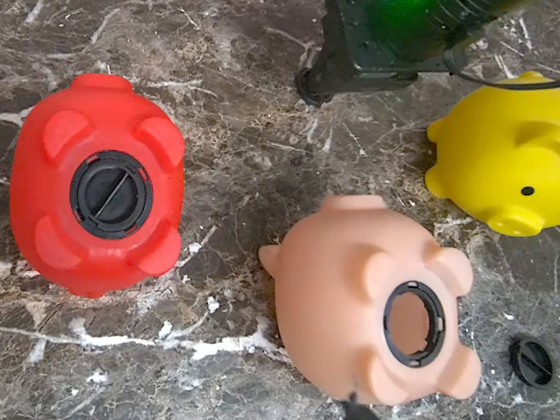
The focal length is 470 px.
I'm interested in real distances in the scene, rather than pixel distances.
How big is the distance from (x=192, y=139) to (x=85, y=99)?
0.142m

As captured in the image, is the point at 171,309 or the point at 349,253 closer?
the point at 349,253

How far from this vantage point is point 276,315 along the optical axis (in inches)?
14.51

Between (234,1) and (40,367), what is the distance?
33.1 cm

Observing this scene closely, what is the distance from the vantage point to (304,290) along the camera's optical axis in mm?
306

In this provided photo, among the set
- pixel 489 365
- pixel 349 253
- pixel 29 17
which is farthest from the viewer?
pixel 489 365

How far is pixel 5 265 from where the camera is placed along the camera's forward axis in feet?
0.905

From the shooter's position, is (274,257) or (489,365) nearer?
(274,257)

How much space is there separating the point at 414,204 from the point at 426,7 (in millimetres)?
187

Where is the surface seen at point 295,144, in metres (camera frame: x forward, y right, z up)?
(0.418, 0.009, 0.053)

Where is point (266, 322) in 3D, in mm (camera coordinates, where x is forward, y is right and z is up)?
(364, -14, -76)

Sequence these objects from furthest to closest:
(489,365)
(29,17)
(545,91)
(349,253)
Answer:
(489,365) > (545,91) > (29,17) > (349,253)

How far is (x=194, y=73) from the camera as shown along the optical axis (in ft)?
1.269

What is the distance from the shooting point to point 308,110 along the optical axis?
43.5 centimetres

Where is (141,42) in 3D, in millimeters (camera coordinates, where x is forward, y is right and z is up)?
(368, -113, 130)

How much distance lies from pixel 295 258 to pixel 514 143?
193 mm

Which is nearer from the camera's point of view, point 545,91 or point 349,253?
point 349,253

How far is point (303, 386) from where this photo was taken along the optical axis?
14.40 inches

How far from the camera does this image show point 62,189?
21.8 centimetres

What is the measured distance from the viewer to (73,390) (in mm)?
283

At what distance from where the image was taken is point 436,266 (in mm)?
311

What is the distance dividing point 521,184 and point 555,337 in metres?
0.158

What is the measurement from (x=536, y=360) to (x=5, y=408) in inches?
16.59
